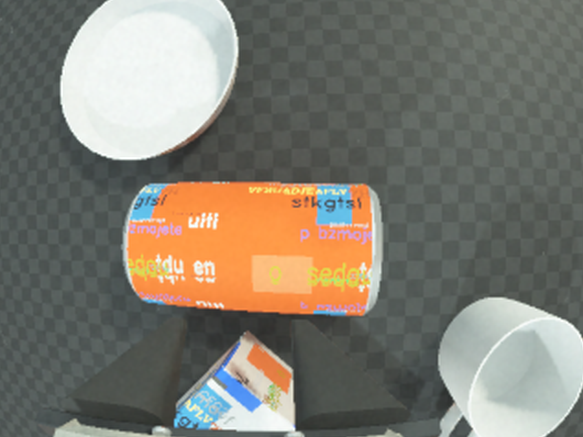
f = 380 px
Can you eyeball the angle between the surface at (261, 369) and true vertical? 0°
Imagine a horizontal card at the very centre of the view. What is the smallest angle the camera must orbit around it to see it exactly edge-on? 86°
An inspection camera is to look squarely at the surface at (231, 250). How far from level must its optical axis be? 89°
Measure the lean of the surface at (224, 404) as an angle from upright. 90°
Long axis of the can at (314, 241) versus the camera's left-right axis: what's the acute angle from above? 1°
